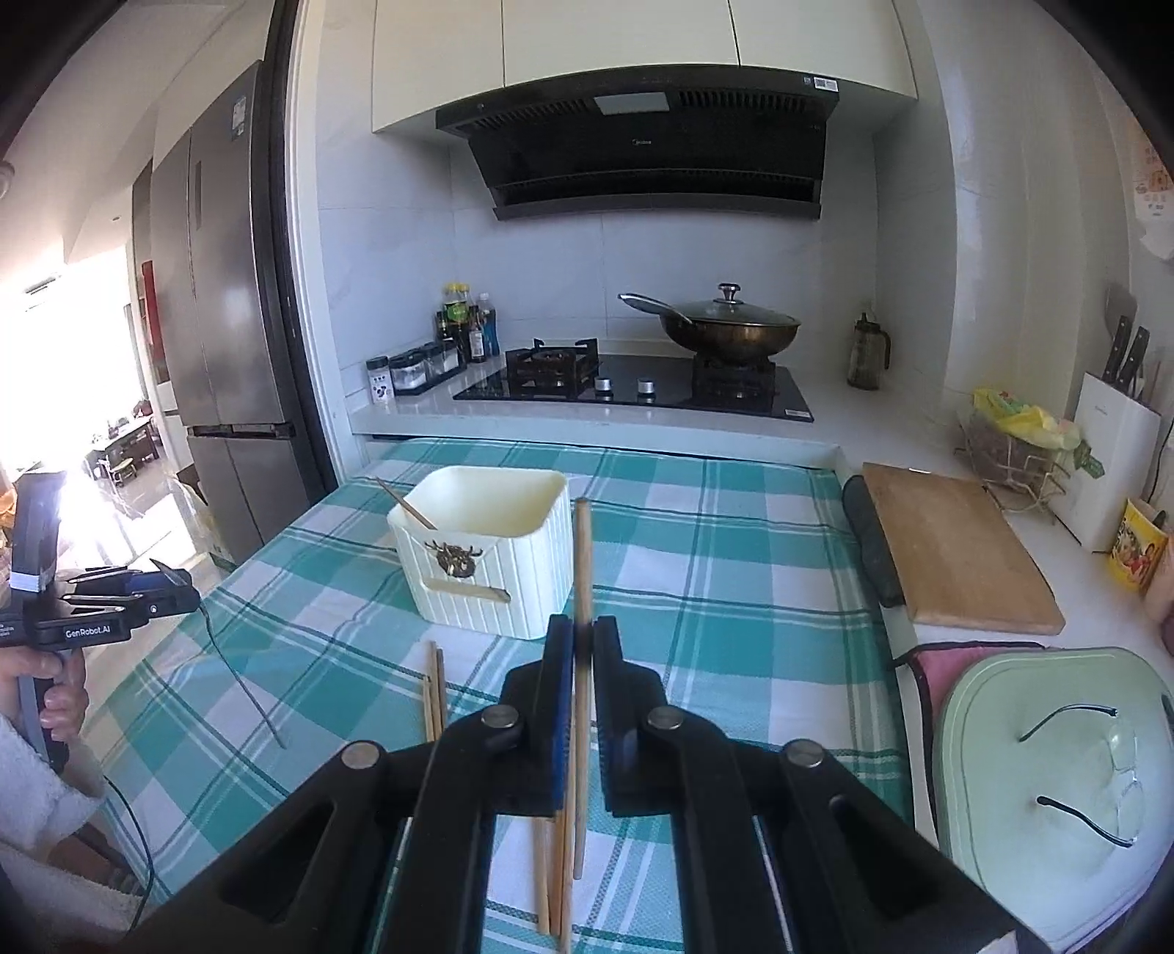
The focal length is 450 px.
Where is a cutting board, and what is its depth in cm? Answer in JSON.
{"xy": [963, 568], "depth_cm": 34.3}
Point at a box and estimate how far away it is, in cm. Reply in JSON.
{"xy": [495, 568], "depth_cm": 39.2}
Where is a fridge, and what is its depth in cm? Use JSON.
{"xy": [226, 336], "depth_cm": 89.3}
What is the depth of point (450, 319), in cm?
120.3
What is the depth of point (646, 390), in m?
0.868
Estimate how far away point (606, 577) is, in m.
0.514
